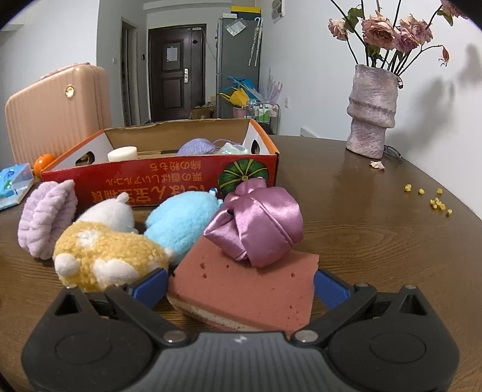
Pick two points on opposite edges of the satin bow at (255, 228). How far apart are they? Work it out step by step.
True span ≈ 5.7 cm
Endpoints: (231, 258), (286, 191)
Span in the image = √((286 − 231)² + (258 − 191)²) = 87 px
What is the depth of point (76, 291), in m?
0.069
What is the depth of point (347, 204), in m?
0.302
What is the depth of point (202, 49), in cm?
349.1
